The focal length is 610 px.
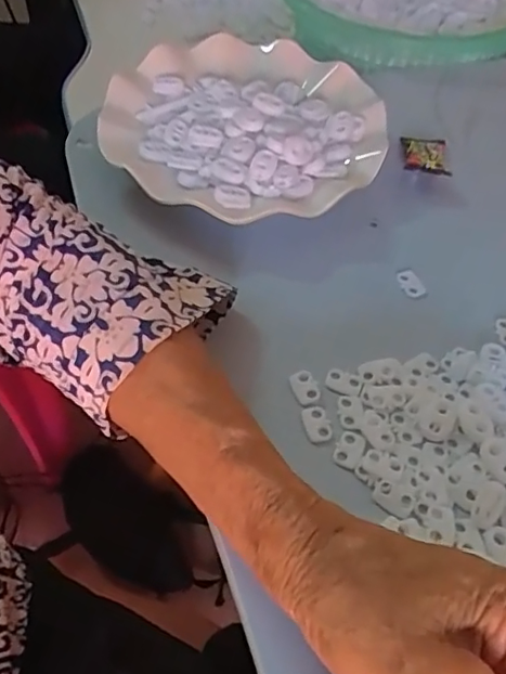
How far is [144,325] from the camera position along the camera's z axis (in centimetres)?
26.7

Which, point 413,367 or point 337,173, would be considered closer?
point 413,367

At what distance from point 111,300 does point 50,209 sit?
6.4cm

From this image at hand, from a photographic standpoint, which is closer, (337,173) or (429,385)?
(429,385)

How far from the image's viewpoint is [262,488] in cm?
22.0

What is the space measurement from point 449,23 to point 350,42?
11.2 centimetres

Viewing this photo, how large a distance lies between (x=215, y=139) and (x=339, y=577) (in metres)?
0.294

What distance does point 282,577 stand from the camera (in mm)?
204

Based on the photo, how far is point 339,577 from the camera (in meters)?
0.191

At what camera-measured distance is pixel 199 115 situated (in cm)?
41.2

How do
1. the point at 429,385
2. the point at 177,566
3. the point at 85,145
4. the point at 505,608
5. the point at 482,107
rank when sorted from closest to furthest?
the point at 505,608, the point at 429,385, the point at 85,145, the point at 482,107, the point at 177,566

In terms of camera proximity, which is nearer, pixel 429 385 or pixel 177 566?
pixel 429 385

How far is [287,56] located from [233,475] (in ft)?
1.220

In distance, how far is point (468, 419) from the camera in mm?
298

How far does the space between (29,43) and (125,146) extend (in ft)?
2.097

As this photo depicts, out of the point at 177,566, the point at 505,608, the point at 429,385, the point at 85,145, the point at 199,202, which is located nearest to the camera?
the point at 505,608

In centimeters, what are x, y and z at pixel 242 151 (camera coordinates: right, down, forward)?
(-0.7, -11.7, 38.5)

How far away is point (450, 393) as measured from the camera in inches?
12.26

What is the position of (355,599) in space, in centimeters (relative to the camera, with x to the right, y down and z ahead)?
(3.1, 8.0, 18.4)

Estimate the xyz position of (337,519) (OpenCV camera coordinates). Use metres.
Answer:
(0.029, 0.063, 0.209)

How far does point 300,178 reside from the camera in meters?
0.378

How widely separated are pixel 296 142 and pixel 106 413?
211 mm

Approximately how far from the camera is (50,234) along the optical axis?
0.947ft
